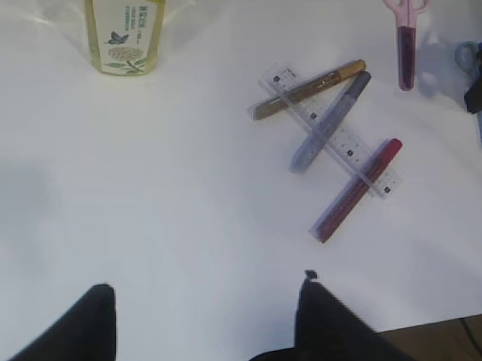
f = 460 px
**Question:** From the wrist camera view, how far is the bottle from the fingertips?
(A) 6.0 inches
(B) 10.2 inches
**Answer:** B

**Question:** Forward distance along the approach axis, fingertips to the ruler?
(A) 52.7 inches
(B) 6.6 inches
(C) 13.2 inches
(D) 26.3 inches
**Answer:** C

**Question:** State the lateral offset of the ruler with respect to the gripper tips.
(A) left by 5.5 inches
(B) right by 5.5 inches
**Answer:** B

